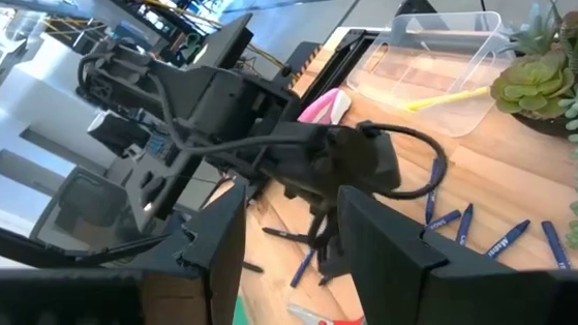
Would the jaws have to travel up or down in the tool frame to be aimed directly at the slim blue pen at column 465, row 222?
down
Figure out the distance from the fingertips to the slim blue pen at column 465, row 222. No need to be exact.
33 cm
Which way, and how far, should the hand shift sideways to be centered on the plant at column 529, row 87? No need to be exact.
24 cm right
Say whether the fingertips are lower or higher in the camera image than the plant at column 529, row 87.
lower
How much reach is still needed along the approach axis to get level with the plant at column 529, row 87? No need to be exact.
21 cm
